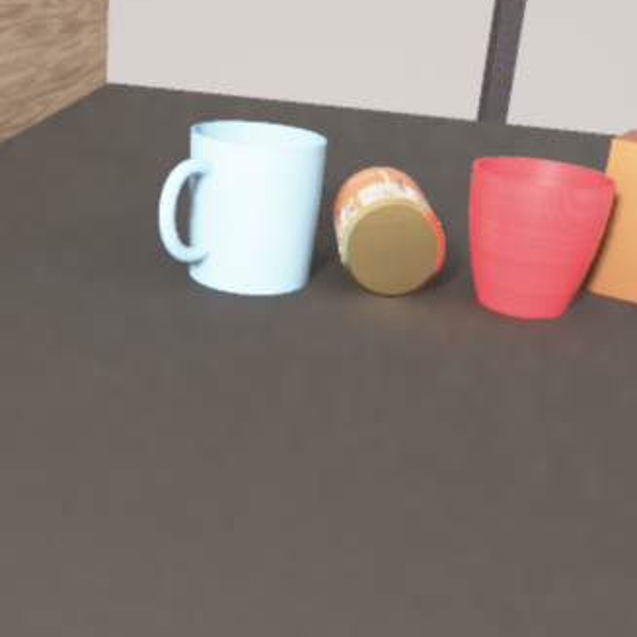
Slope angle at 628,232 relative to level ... 90 degrees
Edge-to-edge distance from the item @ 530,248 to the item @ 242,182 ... 10.6 centimeters
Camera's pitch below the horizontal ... 20 degrees
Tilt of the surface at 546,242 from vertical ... 8 degrees
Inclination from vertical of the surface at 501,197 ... 3 degrees
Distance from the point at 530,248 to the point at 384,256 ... 10.1 centimeters
